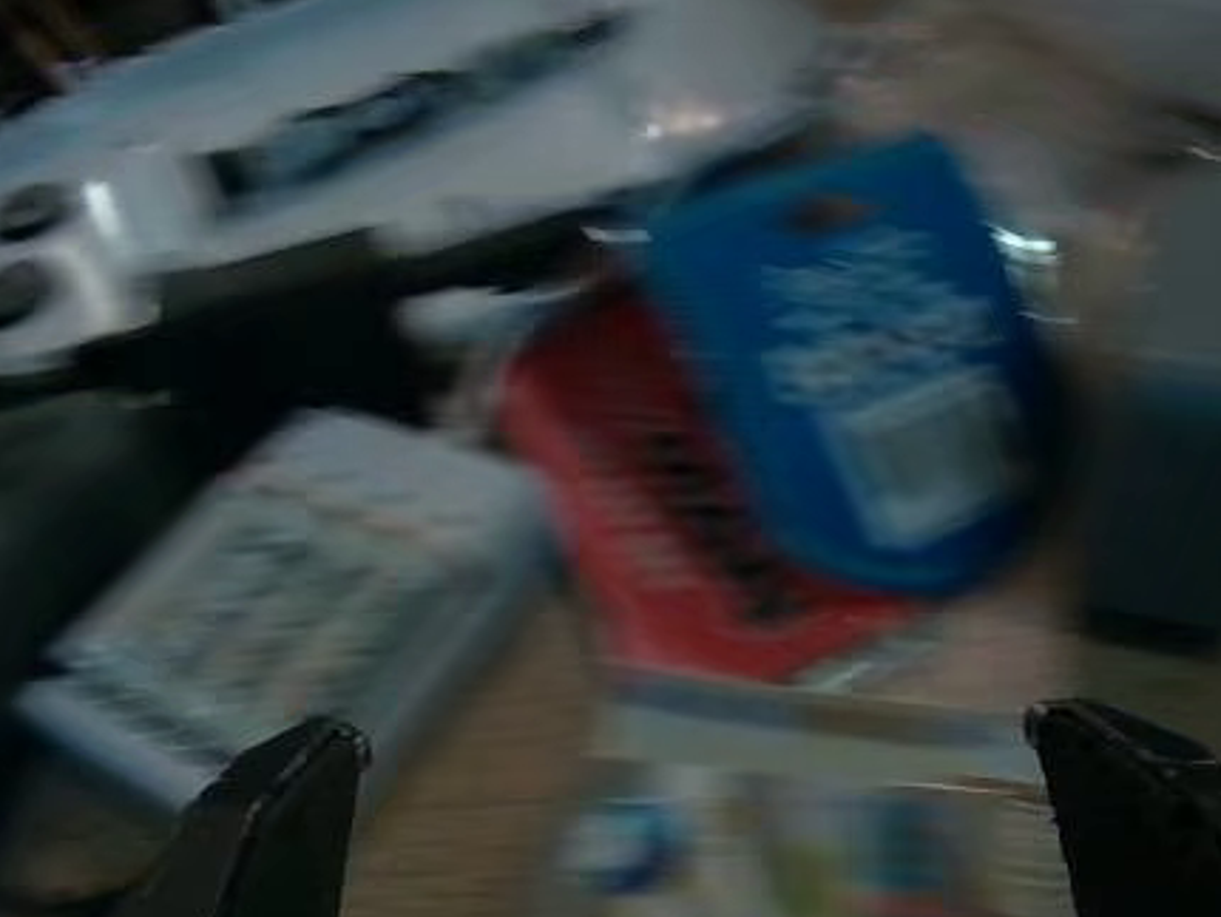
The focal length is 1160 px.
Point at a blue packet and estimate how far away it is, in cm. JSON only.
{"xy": [858, 342], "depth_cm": 19.7}
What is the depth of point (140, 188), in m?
0.359
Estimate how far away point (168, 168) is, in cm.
36.4
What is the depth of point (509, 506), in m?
0.207
